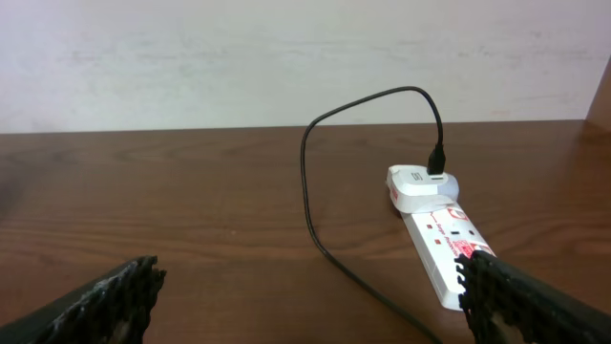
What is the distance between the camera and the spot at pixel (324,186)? Roughly 42.9cm.
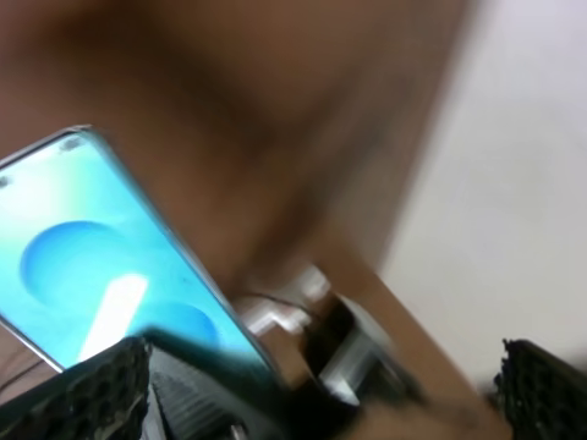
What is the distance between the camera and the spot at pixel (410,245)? Roughly 82.7cm.
